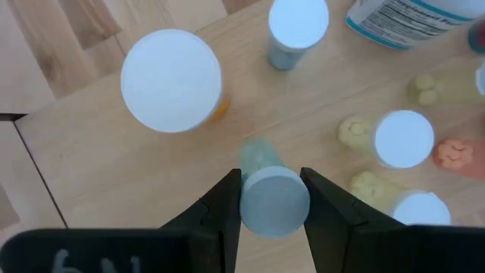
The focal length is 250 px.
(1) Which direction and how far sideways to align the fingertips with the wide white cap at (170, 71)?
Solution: 4.3 centimetres left
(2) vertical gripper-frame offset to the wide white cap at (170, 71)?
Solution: 4.6 centimetres up
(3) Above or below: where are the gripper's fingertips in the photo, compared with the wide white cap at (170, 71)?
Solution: below
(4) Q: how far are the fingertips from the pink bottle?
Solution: 14.0 centimetres
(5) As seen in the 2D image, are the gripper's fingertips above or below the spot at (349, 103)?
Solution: below
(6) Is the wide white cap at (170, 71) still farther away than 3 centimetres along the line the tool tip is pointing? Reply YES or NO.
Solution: NO
